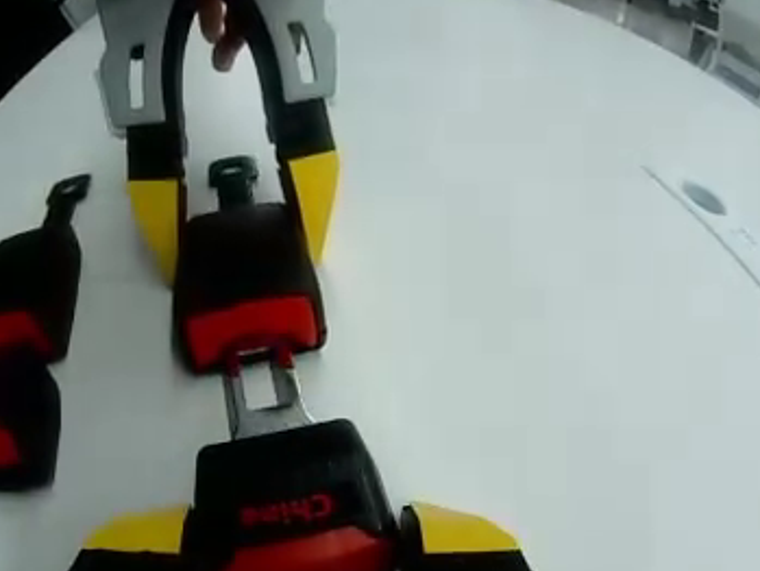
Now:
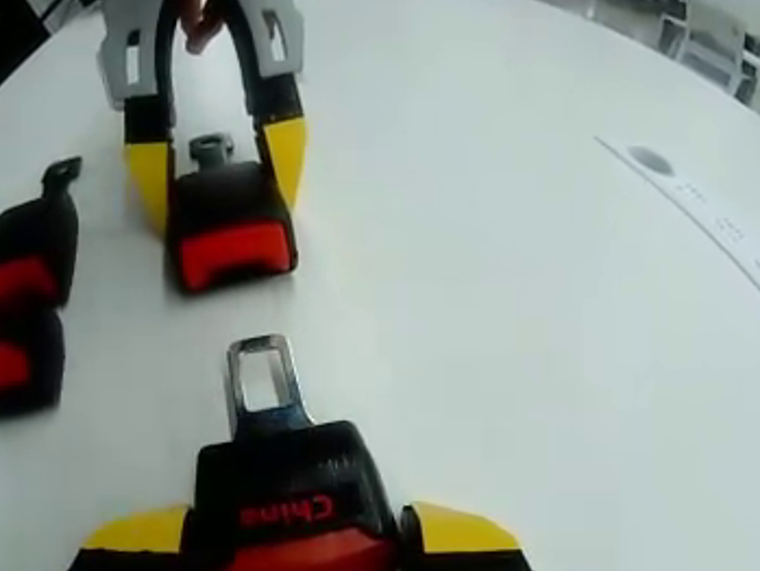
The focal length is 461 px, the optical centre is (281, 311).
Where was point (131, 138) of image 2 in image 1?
[134, 173]
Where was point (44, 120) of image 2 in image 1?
[56, 129]
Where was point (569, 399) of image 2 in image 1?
[609, 501]
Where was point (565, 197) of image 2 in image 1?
[615, 245]
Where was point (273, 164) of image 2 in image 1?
[299, 206]
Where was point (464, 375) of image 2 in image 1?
[501, 474]
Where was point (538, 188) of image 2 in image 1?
[588, 234]
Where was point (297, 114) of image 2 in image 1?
[327, 147]
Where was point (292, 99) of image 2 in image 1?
[322, 128]
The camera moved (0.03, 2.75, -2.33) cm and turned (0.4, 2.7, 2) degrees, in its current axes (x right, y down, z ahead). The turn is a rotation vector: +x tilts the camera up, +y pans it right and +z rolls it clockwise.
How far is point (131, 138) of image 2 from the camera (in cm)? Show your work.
Match in image 1: (134, 173)
Lens distortion: too large to triangulate
Depth by eye ≈ 19.8 cm
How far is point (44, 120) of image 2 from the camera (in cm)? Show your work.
Match in image 1: (56, 129)
Lens distortion: too large to triangulate
Depth by eye ≈ 37.7 cm
